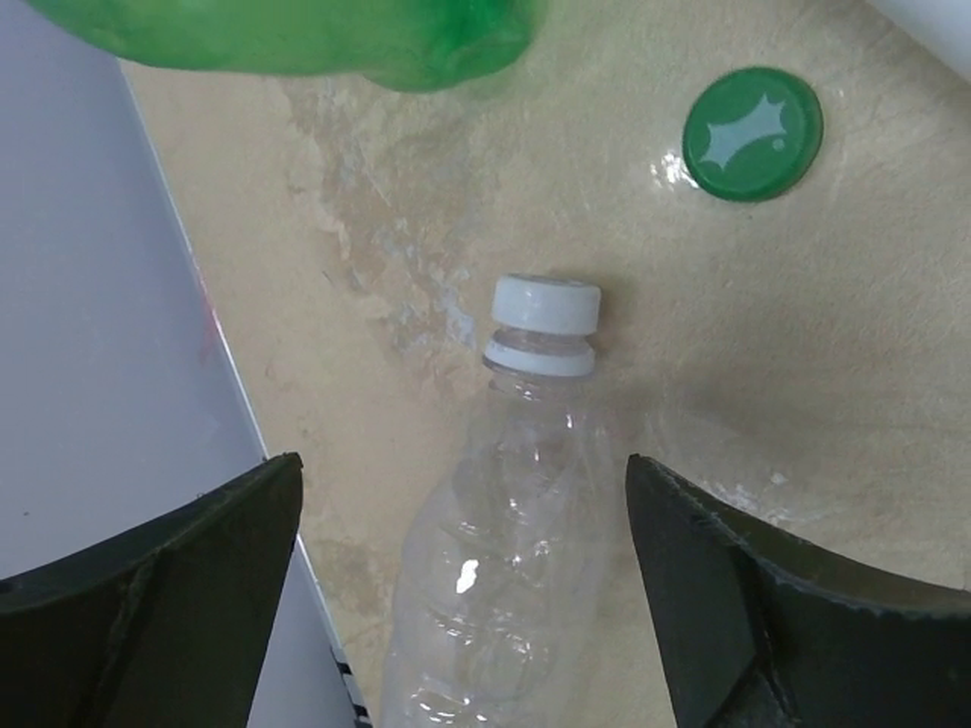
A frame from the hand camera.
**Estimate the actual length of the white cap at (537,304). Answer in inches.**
1.1 in

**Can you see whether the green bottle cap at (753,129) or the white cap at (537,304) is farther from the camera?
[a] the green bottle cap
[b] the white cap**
[b]

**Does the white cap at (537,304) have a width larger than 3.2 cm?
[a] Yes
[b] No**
[b]

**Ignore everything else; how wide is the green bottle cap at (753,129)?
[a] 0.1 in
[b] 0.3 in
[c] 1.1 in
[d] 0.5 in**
[c]

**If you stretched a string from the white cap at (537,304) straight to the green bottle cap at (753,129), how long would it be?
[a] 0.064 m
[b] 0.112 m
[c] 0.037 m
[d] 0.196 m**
[a]

